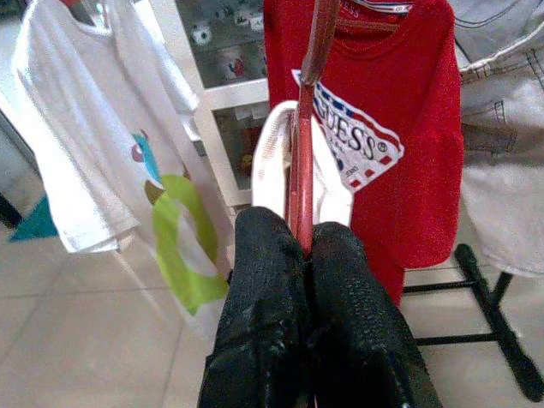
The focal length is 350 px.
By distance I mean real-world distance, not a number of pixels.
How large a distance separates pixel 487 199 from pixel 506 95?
195 millimetres

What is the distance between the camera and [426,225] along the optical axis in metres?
0.392

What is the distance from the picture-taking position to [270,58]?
53.7 cm

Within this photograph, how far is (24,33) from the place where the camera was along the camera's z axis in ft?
1.102

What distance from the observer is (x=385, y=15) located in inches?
13.19

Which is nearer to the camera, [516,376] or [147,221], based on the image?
[147,221]

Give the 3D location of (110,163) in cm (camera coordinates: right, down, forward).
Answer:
(-20.3, -5.1, 43.5)

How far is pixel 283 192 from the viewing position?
5.11 inches

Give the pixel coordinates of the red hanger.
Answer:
(304, 161)

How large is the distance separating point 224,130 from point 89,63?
0.626m

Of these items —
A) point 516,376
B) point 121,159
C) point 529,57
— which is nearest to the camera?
point 529,57

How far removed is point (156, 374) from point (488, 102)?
883mm

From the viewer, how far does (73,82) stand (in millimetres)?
387

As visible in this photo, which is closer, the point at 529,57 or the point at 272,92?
the point at 529,57

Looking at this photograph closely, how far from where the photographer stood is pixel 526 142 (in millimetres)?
410

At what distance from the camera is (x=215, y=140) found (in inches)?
40.72

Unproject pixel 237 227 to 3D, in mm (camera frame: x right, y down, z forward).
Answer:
(-10, 7, 98)

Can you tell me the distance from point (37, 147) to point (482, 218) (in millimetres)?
581
